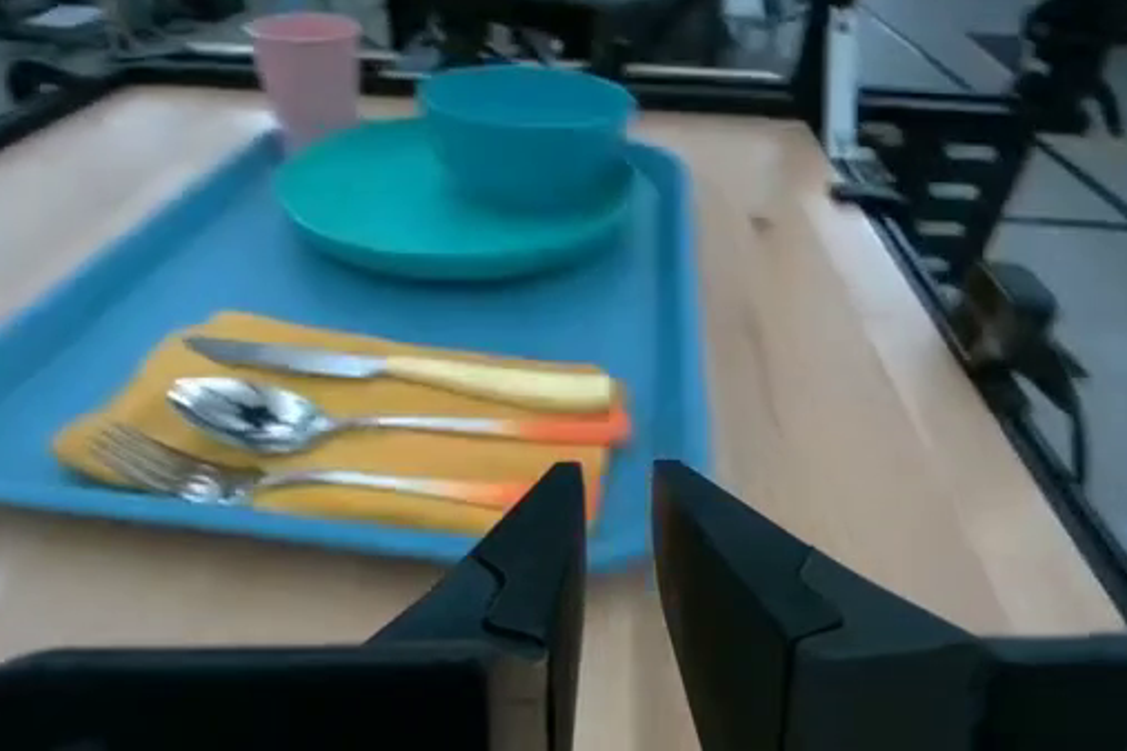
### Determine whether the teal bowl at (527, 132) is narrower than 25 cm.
Yes

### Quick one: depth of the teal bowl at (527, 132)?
44 cm

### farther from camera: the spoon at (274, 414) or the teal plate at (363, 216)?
The teal plate

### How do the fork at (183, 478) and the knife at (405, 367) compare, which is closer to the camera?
The fork

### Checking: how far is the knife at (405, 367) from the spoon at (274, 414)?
7 cm

